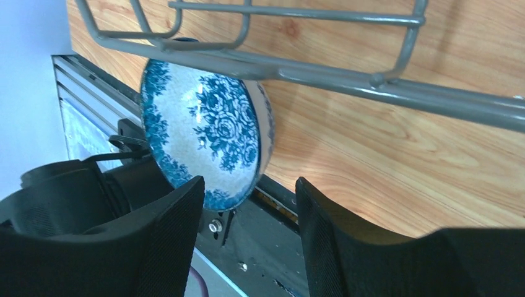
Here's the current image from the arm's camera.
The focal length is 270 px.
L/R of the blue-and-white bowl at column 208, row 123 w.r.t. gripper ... left
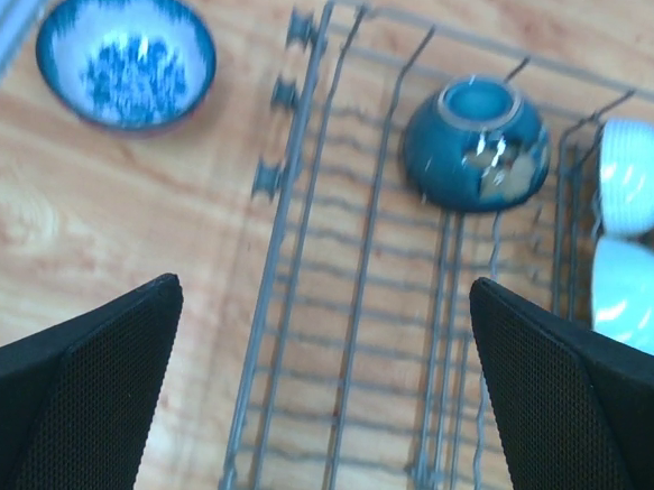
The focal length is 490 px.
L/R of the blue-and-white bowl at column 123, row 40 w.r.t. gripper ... left
